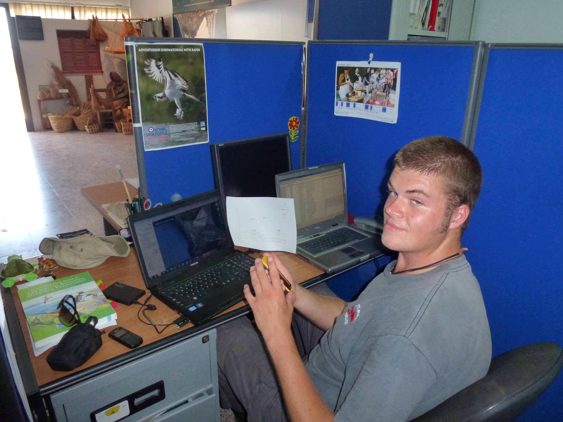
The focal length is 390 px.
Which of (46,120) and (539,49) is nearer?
(539,49)

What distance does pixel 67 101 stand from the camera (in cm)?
797

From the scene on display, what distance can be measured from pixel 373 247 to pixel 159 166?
937mm

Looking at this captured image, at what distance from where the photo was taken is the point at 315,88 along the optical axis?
1.90 m

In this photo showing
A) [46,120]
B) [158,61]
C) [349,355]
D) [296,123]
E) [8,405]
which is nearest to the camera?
[8,405]

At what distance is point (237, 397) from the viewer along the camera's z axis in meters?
1.26

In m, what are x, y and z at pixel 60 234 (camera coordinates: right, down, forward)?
(-0.90, 0.09, 1.58)

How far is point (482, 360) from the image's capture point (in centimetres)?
87

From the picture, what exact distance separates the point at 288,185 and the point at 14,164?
18.0 ft

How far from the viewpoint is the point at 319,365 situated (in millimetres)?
1118

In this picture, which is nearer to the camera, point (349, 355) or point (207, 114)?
point (349, 355)

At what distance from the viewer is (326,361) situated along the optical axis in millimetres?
1084

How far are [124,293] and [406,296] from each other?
0.89m

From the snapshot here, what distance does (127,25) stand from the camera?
22.9 feet

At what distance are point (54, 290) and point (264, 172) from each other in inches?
35.9

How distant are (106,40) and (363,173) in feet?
26.7

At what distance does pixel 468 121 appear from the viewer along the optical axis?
1.42 m

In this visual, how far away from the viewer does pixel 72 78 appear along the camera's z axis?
8038mm

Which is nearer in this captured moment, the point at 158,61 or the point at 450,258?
the point at 450,258

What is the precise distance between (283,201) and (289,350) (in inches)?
27.8

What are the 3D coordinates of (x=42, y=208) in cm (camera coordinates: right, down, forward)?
(-245, -3, 400)

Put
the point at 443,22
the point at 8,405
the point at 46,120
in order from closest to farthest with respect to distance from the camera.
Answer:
1. the point at 8,405
2. the point at 443,22
3. the point at 46,120

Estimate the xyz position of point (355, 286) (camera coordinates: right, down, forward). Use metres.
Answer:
(0.39, 0.40, 2.04)
